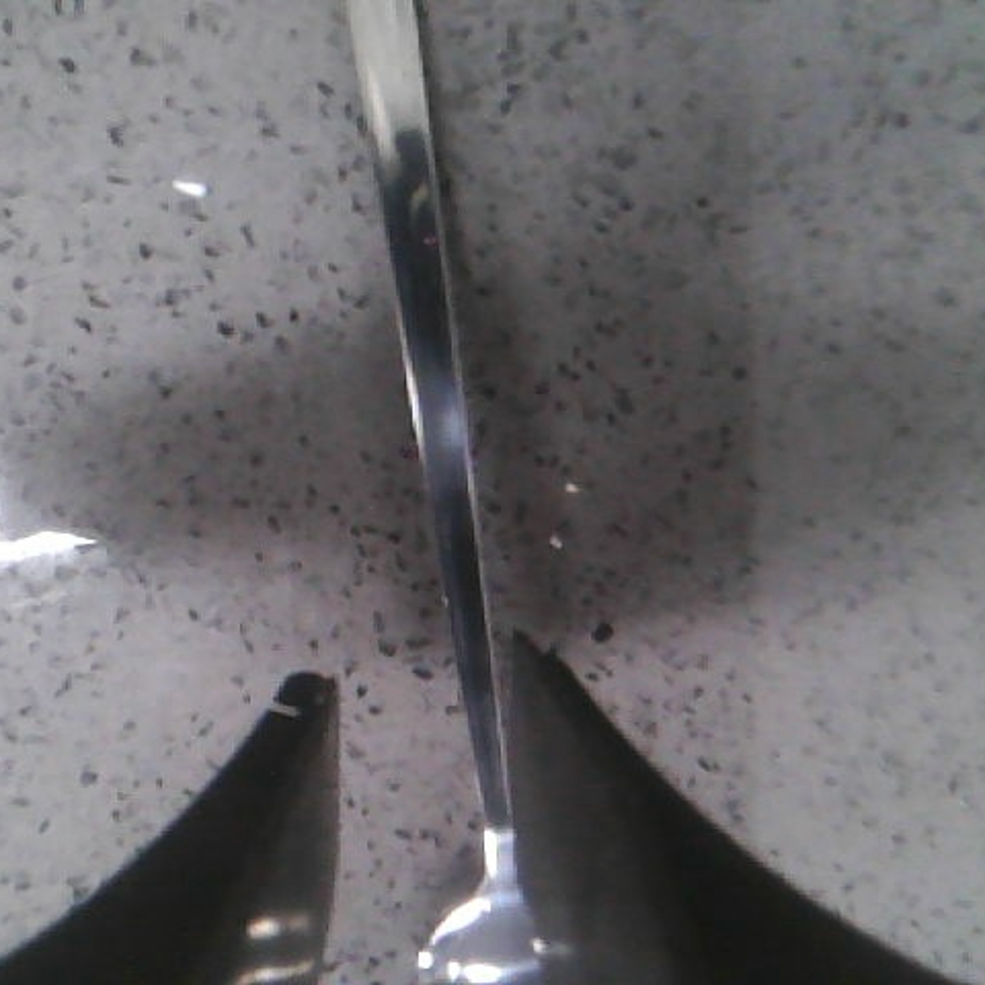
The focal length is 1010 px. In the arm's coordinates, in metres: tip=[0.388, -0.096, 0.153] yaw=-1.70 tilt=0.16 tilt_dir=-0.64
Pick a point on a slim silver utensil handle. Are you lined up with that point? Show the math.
Slim silver utensil handle: pixel (399, 56)
Spot straight below the gripper: (413, 620)
Offset right in the picture ≈ 0.001 m
Offset up in the picture ≈ 0.081 m
Picture right, in the arm's axes = (cos(yaw), sin(yaw)) = (cos(-1.70), sin(-1.70)) = (-0.129, -0.992)
Picture up, in the arm's axes = (-sin(yaw), cos(yaw)) = (0.992, -0.129)
Move = offset right * picture right + offset up * picture up = 0.001 * (-0.129, -0.992) + 0.081 * (0.992, -0.129) = (0.080, -0.011) m
New position = tip + move = (0.388, -0.096) + (0.080, -0.011) = (0.468, -0.107) m
Distance to move = sqrt(0.080^2 + (-0.011)^2) = 0.081 m
Lined up (within 0.02 m)? 0.081 >= 0.02, so no
